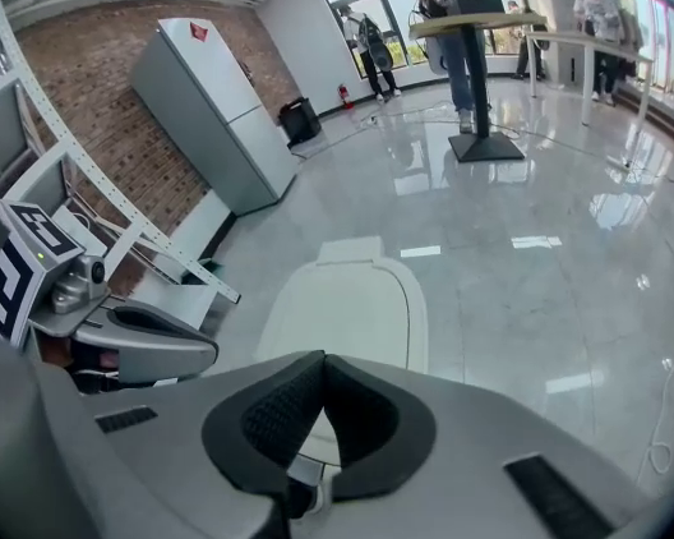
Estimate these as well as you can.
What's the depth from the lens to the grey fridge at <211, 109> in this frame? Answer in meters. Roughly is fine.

~0.84 m.

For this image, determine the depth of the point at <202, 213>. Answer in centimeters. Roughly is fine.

~131 cm.

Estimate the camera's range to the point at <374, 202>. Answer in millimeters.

~940 mm.

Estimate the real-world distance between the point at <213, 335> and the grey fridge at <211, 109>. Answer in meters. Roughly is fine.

~1.31 m.

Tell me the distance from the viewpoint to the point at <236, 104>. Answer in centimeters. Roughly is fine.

~96 cm.

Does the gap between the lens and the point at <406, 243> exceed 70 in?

No.

